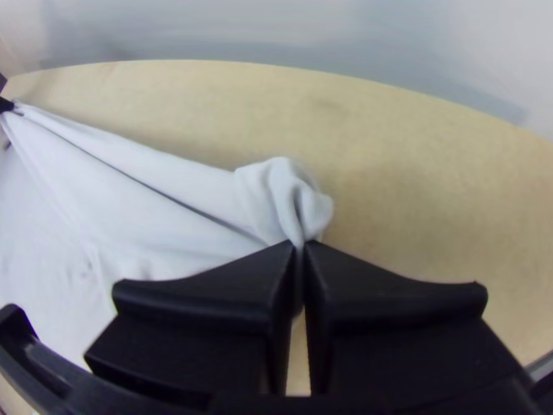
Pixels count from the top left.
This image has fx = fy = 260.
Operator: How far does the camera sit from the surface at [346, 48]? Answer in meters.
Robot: Approx. 0.307 meters.
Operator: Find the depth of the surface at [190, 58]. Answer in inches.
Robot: Approx. 15.6 inches.
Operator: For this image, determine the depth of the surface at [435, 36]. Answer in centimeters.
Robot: Approx. 23.4 centimeters.
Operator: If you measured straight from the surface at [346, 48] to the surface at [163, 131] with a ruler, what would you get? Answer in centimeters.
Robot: Approx. 26.4 centimeters.
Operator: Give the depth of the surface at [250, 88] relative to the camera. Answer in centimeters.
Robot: Approx. 22.5 centimeters.
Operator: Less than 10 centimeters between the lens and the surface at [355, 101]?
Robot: No.
